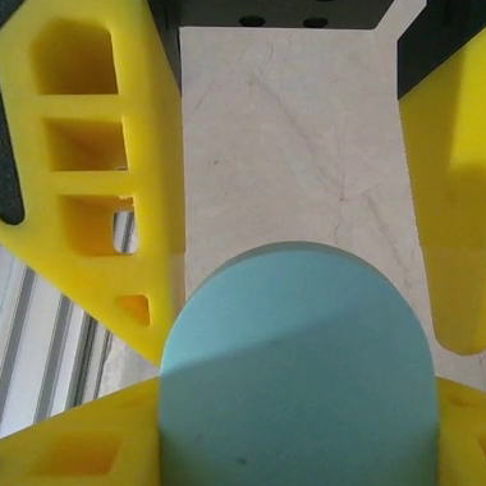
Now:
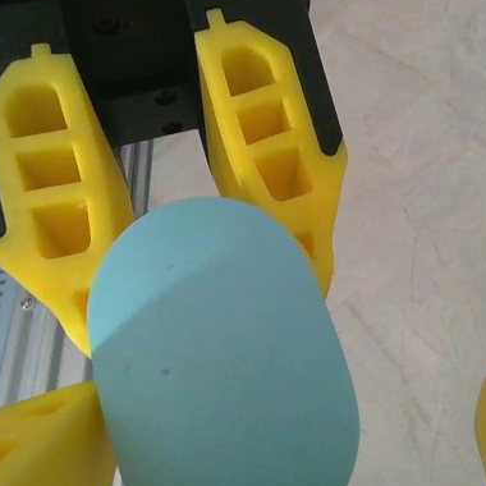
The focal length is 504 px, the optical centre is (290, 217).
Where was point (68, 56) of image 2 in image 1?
moved
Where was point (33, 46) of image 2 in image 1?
moved
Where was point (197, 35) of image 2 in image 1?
moved
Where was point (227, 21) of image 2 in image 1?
moved
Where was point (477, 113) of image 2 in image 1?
out of view
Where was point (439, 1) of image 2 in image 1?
out of view
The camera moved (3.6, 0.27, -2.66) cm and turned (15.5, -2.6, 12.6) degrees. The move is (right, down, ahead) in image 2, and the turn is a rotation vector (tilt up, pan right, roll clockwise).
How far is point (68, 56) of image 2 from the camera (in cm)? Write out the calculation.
In image 1: it moved, so can't triangulate
Depth by eye ≈ 9.9 cm
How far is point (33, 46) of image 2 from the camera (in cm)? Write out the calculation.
In image 1: it moved, so can't triangulate
Depth by eye ≈ 9.8 cm
